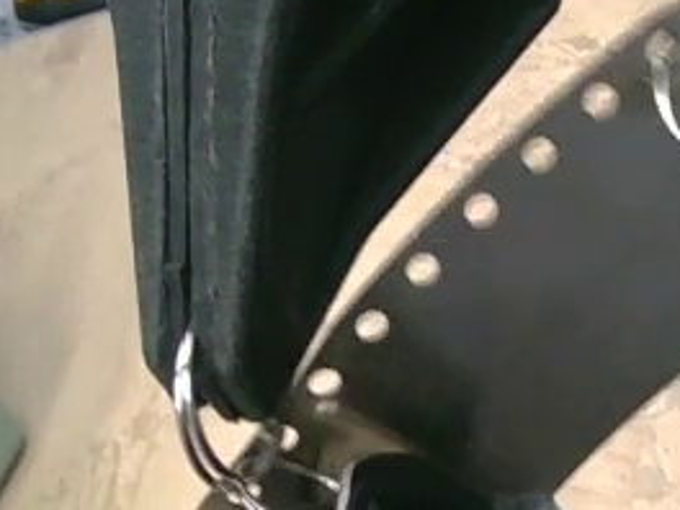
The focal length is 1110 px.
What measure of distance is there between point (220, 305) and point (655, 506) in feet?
1.069

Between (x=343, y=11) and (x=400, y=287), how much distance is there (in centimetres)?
3.3

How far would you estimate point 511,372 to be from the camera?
0.136 metres

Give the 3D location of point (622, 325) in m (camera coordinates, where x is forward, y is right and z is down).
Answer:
(0.134, 0.035, 0.009)

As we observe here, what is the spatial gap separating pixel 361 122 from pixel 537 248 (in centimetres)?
2.7

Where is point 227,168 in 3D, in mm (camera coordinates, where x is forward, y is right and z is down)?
(121, -11, -9)

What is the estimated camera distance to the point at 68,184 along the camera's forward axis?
0.751 metres

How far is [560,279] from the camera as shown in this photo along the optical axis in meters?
0.134

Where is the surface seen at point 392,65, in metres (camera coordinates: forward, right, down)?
(0.144, 0.007, -0.024)

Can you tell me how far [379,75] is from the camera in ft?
0.462

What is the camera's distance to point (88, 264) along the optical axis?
68.2cm

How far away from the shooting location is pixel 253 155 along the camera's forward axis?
11.9cm

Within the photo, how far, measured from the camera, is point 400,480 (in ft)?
0.459

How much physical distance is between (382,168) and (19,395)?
1.730 ft

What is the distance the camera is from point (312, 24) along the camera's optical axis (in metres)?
0.124

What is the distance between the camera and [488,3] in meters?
0.154

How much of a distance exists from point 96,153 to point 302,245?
2.141 ft
